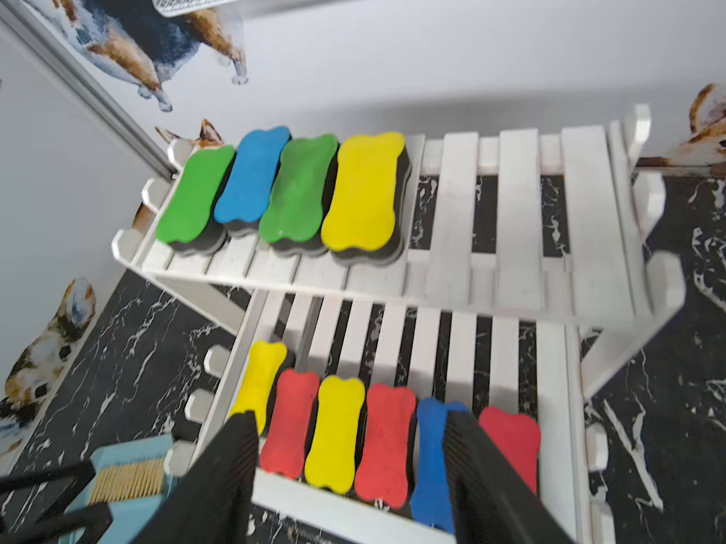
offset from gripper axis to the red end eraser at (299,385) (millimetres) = 45 to the left and 161 down
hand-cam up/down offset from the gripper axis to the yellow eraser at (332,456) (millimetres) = 175 down
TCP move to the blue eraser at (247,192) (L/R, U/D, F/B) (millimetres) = 64 to the left, 1 up and 143 forward
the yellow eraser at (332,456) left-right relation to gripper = left
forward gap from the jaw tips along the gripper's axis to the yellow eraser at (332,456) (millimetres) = 105
